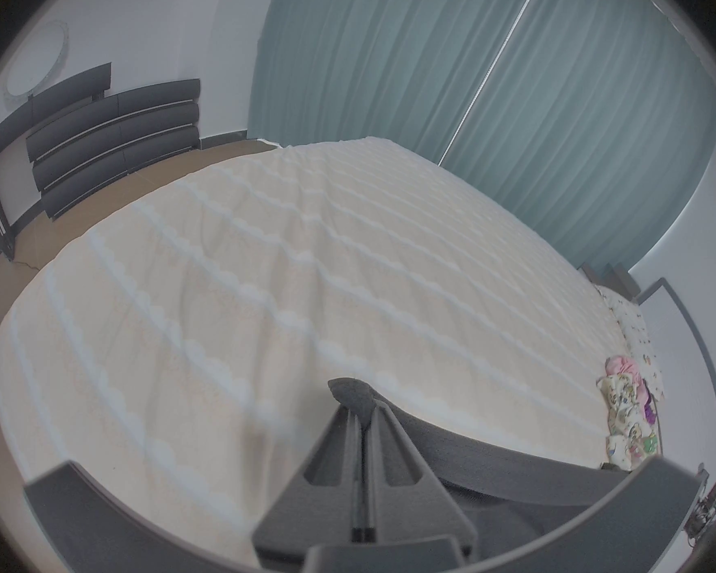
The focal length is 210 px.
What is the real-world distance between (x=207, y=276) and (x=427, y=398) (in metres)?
0.247

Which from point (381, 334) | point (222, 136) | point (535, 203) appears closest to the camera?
point (381, 334)

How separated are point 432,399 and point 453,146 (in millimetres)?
1423

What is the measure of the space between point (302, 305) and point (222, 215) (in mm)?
181

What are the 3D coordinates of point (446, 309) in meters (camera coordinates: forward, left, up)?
(0.262, -0.115, -0.030)

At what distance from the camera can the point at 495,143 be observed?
38.09 inches

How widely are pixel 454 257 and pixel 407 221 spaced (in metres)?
0.112

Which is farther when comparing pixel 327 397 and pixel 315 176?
pixel 315 176

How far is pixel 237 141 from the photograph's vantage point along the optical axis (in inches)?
60.52

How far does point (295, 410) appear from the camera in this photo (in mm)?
138

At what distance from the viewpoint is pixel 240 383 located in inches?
5.46

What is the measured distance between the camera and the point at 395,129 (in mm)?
1174

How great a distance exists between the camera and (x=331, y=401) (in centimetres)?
15.3

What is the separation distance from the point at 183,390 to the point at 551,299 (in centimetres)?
71.2

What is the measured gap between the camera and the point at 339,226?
30.7cm

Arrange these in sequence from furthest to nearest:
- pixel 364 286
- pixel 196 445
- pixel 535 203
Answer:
1. pixel 535 203
2. pixel 364 286
3. pixel 196 445

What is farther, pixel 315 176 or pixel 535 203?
pixel 535 203

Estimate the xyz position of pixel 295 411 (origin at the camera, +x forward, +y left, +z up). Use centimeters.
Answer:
(13.8, 4.6, -9.2)

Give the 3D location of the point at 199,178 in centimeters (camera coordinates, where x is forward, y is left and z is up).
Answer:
(27.5, 25.9, 17.8)

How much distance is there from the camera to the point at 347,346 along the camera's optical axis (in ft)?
0.619

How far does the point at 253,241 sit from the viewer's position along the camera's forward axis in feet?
0.781

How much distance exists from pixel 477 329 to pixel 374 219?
0.236 meters
